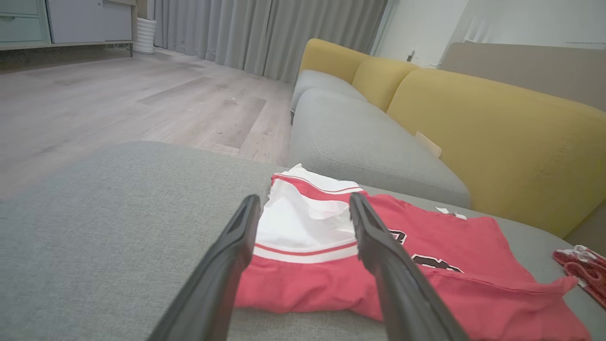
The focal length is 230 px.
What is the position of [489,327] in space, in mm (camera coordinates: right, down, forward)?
(189, 150, 223)

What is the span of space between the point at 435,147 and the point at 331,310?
102.6 cm

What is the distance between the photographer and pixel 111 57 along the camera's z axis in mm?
2164

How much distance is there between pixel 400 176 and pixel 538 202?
15.76 inches

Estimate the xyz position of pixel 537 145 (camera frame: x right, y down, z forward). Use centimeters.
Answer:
(65.5, -9.7, 61.6)

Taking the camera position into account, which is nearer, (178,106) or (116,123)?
(116,123)

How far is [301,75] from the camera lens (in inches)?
88.77

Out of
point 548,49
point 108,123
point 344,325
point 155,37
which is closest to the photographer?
point 344,325

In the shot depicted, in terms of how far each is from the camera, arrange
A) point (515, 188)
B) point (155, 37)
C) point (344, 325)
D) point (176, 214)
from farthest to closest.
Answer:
point (155, 37), point (515, 188), point (176, 214), point (344, 325)

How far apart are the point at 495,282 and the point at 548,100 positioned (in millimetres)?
734

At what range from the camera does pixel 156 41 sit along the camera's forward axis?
3272mm

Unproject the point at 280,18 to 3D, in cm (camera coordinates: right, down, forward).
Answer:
(-30.3, -225.3, 317.2)

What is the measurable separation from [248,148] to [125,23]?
6.871ft

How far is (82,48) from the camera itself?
216.1 centimetres

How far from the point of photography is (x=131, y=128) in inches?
44.85

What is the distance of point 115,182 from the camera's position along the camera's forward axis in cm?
29.1

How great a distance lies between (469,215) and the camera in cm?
48.7

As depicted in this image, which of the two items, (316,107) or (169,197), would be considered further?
(316,107)

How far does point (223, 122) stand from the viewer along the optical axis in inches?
60.04

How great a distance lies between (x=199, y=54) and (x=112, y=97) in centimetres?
242.0

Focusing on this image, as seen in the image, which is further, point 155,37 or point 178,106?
point 155,37

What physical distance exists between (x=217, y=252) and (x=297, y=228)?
18.8 centimetres

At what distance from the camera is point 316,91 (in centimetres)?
144.2
